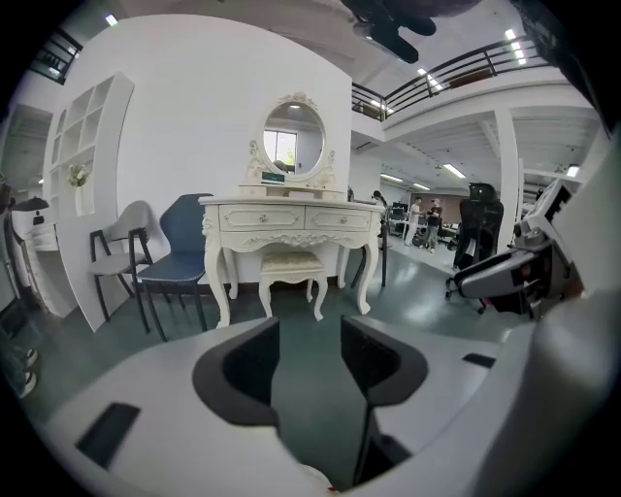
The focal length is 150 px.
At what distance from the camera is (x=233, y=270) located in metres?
0.953

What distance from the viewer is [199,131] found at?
2.178 feet

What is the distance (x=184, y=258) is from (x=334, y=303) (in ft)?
3.454

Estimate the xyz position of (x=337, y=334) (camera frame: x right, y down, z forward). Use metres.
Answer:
(0.149, 0.512, 0.785)

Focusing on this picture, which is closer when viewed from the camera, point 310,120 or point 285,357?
point 285,357

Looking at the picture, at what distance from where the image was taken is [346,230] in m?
0.749

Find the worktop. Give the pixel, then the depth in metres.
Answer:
(291, 200), 0.623 metres

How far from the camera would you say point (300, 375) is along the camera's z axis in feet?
1.768

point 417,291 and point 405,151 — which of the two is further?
point 405,151

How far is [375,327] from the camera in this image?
0.235 feet

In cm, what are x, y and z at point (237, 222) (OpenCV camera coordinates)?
(-31.8, -10.8, 57.8)

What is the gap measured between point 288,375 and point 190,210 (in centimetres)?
107.8

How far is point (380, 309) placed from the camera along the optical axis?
101.5 centimetres

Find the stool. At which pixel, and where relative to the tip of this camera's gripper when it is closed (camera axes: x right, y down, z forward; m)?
(291, 262), offset (-0.116, 0.023, 0.654)

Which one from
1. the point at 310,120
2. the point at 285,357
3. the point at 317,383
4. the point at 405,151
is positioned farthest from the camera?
the point at 405,151

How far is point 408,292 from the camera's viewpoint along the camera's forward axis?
4.067 feet

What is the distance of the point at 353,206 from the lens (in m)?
0.708

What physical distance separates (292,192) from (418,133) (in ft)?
9.911

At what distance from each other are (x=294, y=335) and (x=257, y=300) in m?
0.419
